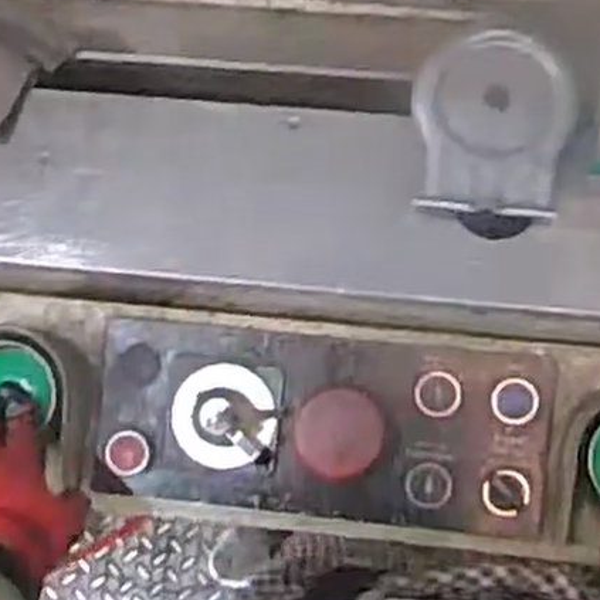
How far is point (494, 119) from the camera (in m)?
0.631
